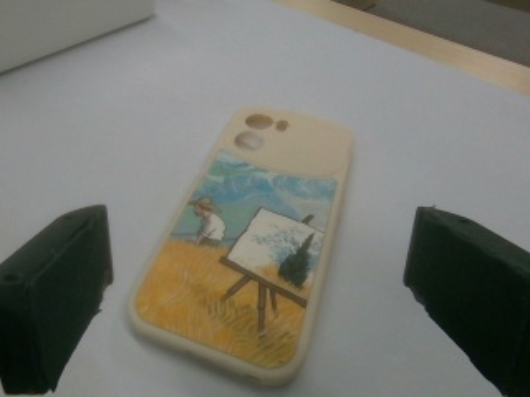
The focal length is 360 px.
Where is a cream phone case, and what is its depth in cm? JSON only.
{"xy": [224, 301], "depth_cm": 15.4}
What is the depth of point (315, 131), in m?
0.23
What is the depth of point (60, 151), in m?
0.23
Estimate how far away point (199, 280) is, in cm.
16.1
